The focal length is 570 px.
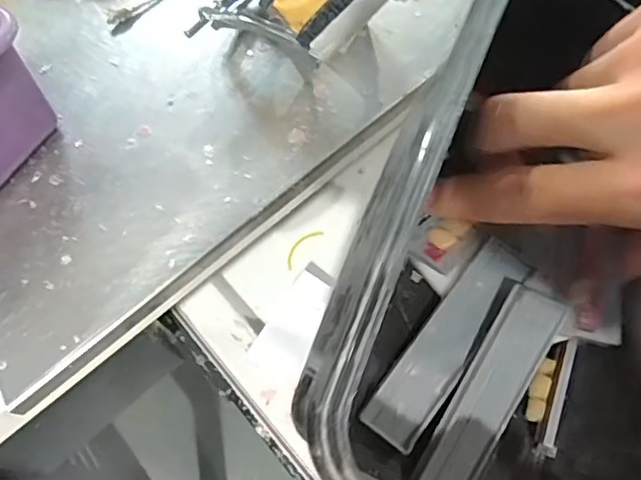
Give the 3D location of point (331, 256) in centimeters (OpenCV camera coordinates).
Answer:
(0.8, 1.4, 46.1)

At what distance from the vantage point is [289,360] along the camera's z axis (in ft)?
1.267

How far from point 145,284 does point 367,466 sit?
0.134m

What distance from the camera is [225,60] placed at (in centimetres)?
31.9

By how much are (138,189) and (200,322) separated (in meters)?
0.144

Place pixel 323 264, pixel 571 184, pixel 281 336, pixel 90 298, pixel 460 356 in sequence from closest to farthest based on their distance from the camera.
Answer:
pixel 571 184
pixel 460 356
pixel 90 298
pixel 281 336
pixel 323 264

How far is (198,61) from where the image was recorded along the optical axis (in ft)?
1.044

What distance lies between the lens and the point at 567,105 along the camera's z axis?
166 millimetres

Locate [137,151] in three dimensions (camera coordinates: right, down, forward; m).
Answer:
(-0.096, -0.046, 0.298)

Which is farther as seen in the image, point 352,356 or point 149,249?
point 149,249

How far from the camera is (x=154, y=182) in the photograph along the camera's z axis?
11.44 inches

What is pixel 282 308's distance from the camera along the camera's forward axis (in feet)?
1.294

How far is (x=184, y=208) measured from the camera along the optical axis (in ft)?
0.932

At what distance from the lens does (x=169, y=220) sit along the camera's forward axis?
0.282m

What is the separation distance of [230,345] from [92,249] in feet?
0.477

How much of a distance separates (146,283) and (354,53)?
168 millimetres

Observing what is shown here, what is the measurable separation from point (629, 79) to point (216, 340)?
30.8 cm

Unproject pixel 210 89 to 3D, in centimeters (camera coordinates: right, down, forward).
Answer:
(-6.0, -8.2, 31.1)

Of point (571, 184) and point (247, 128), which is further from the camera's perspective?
point (247, 128)

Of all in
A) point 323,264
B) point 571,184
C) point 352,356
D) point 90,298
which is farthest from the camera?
point 323,264

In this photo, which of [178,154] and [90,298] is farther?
[178,154]

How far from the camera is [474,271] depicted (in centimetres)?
21.3

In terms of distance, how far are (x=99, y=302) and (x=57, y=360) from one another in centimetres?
3.1
